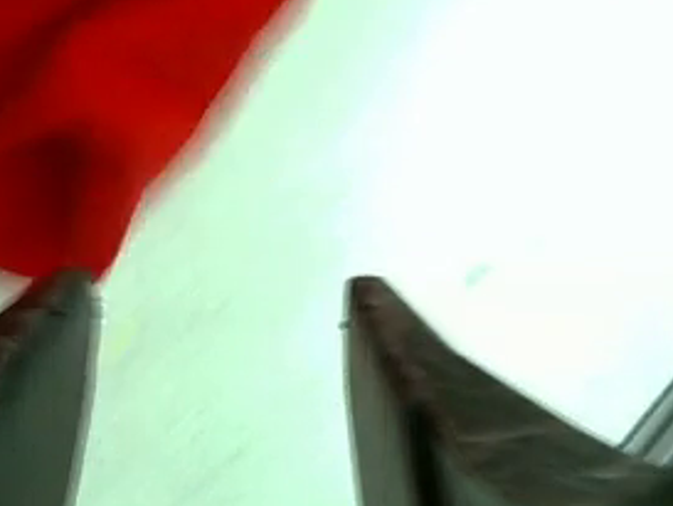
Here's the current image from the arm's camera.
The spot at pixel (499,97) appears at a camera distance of 41.1 cm.
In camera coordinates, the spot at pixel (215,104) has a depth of 29.3 cm.
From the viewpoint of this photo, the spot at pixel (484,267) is 42.5 cm away.
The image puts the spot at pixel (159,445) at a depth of 32.4 cm.
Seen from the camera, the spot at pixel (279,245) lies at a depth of 34.4 cm.
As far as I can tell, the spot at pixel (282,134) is 33.6 cm from the camera.
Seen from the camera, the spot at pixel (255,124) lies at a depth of 32.6 cm.
